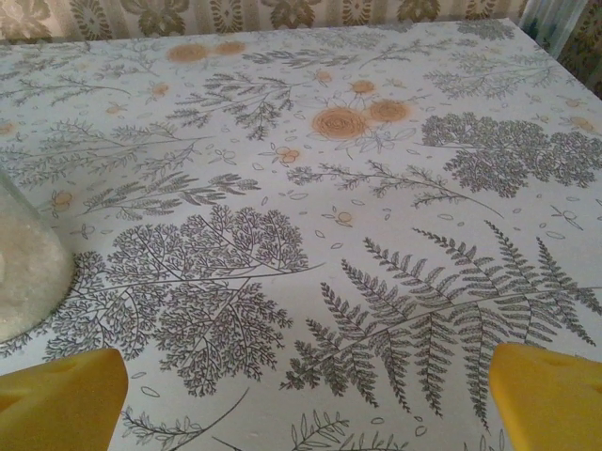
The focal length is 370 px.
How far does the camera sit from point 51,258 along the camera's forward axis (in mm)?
173

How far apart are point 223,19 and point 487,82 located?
275 millimetres

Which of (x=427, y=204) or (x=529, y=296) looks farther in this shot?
(x=427, y=204)

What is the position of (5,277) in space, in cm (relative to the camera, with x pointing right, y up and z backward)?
(-12.6, -2.2, -15.3)

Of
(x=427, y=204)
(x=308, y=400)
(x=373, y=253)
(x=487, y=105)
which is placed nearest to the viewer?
(x=308, y=400)

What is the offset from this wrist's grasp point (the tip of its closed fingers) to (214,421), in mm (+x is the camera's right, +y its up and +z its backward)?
(-37, -44, -54)

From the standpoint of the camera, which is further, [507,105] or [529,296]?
[507,105]

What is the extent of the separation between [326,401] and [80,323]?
0.400 ft

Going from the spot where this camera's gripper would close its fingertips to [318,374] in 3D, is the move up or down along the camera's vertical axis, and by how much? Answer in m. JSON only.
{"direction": "down", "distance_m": 0.029}

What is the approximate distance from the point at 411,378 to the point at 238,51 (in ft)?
1.057

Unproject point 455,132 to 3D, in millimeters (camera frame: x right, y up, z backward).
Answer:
(110, 67, -265)

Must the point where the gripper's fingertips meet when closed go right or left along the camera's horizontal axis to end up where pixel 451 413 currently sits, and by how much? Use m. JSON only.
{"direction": "right", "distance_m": 0.059}

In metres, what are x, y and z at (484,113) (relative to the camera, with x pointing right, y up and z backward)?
(0.139, 0.086, -0.281)

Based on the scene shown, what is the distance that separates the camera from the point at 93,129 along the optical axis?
274mm

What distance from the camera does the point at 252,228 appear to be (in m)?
0.211

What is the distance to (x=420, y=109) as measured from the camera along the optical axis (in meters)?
0.285

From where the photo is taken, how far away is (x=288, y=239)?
206mm

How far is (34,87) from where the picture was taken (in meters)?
0.313

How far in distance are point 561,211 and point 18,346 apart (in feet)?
0.974

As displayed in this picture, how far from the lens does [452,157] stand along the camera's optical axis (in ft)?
0.816

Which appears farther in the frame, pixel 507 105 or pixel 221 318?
pixel 507 105

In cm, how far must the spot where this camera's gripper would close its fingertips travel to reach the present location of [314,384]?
7.1

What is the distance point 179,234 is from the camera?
20.9 cm

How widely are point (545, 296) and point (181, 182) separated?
0.709ft

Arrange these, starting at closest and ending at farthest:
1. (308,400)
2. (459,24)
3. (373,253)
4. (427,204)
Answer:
(308,400) → (373,253) → (427,204) → (459,24)

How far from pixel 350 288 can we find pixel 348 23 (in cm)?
34.0

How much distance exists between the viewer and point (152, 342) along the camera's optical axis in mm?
169
